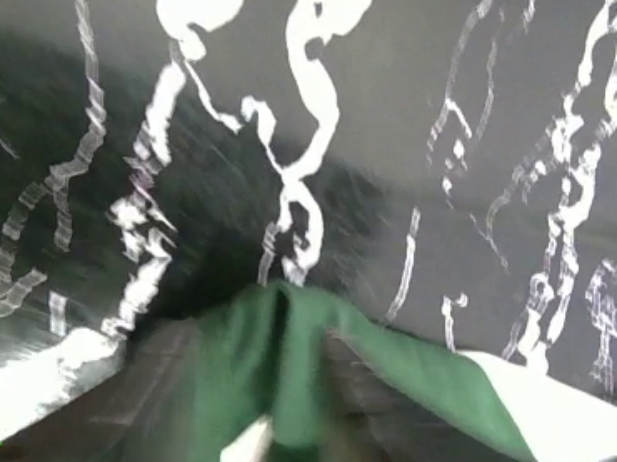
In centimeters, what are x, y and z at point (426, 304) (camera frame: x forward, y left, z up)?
(24.5, -4.3, -2.8)

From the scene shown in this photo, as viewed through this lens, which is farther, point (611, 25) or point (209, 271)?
point (611, 25)

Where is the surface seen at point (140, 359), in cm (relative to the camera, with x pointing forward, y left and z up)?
(11.9, 3.1, -2.4)

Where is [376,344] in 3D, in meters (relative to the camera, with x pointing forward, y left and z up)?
(0.225, -0.023, -0.039)

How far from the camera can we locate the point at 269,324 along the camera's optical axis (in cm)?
19.2

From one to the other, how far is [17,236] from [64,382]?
0.04m

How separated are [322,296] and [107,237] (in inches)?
2.80

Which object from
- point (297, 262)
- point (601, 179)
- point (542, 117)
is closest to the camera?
point (297, 262)

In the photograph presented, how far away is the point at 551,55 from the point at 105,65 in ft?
0.56

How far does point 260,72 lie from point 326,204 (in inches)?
1.86

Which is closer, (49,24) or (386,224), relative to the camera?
(49,24)

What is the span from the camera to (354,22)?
0.21 meters

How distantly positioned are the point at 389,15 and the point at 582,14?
93mm

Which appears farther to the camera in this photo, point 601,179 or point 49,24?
point 601,179

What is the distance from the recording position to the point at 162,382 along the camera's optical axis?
11.0cm

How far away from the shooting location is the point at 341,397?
11.2 centimetres

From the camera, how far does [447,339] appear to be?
25.3 centimetres

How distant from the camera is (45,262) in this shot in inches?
6.71

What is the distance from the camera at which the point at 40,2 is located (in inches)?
6.32

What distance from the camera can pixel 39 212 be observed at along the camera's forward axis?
0.17 m

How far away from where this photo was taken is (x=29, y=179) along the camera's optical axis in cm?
16.5

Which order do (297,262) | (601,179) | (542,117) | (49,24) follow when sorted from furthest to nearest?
(601,179) > (542,117) > (297,262) > (49,24)

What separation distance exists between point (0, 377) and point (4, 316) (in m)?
0.02
